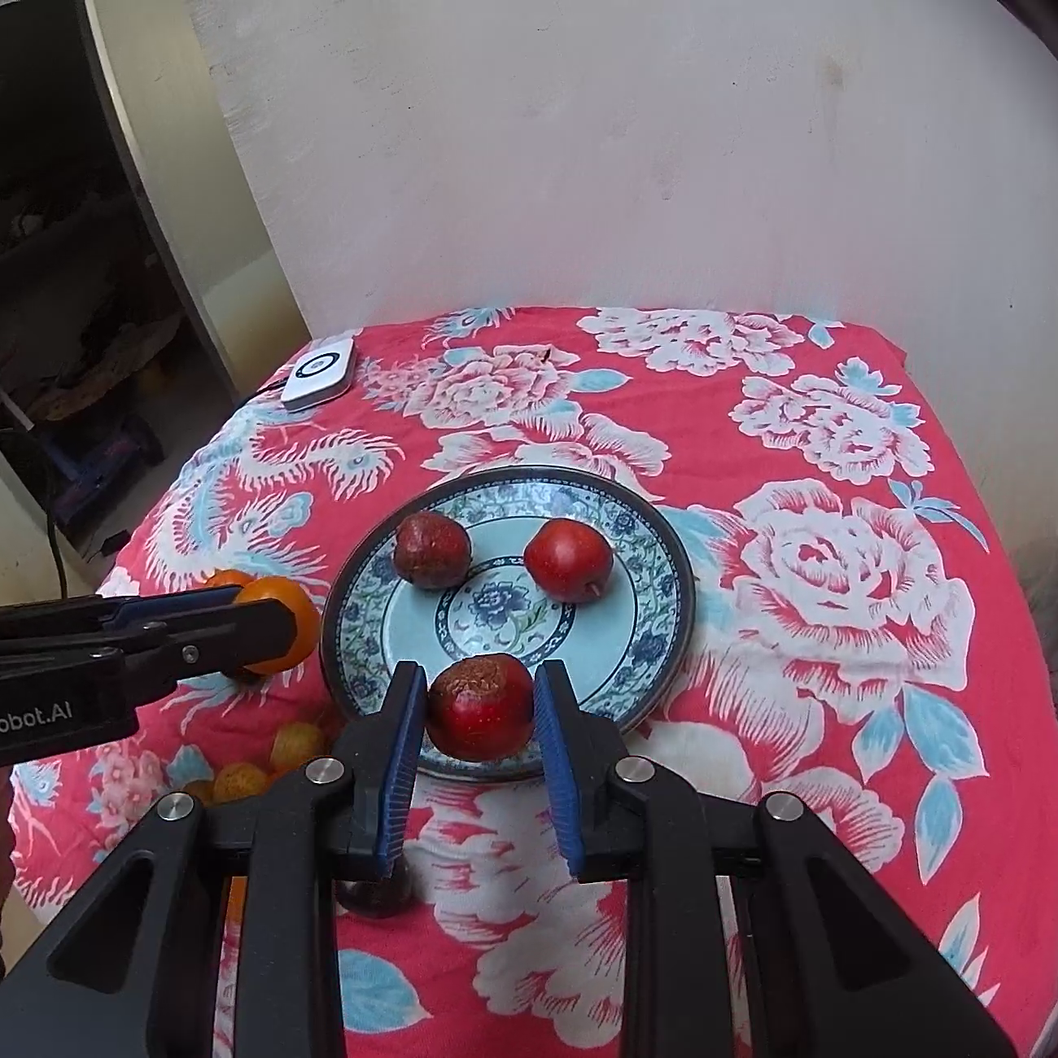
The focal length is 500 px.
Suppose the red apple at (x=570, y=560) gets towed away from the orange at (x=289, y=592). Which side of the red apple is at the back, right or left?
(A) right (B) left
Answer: B
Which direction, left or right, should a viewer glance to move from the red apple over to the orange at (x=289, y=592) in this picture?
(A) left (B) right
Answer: A
